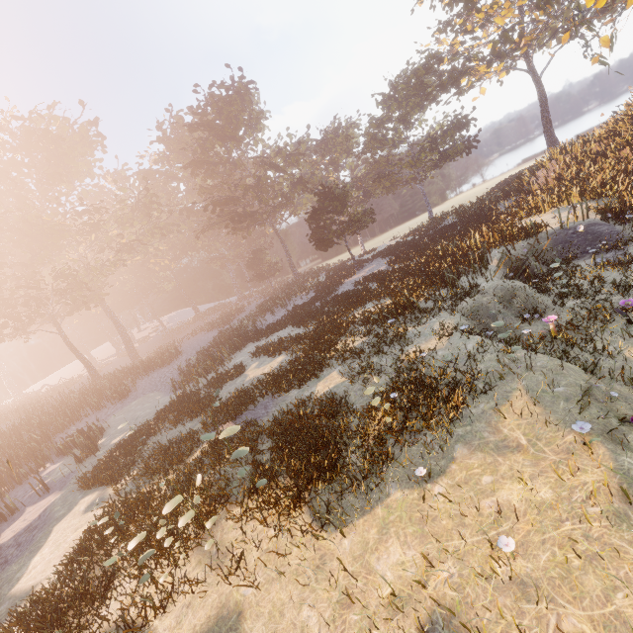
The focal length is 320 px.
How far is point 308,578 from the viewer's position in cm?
538

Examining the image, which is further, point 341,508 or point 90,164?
point 90,164

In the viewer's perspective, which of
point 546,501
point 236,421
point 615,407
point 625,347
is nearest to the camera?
point 546,501

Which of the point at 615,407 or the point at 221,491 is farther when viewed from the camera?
the point at 221,491

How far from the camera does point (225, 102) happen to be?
127 ft

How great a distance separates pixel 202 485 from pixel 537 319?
39.9 feet

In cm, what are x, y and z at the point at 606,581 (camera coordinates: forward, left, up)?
(371, -340, -310)

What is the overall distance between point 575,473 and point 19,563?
1576cm

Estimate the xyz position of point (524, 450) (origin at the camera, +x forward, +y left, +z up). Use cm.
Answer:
(557, -366, -236)

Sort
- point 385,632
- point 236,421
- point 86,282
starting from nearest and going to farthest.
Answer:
point 385,632, point 236,421, point 86,282

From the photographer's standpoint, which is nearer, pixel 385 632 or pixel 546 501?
pixel 385 632

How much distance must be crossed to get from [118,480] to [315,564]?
10683 millimetres

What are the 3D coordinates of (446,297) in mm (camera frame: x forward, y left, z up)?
(13438, -5522, 819)

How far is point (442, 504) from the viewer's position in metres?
5.43

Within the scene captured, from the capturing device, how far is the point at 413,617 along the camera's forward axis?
4.32 m

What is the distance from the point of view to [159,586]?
666 centimetres

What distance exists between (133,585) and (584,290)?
15879mm

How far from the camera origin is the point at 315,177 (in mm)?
41562

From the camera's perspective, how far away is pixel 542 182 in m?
24.5

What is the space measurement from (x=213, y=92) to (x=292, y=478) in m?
45.8

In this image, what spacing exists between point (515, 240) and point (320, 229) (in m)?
18.7

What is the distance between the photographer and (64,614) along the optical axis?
6.77m

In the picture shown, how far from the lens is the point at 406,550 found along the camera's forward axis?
509 centimetres
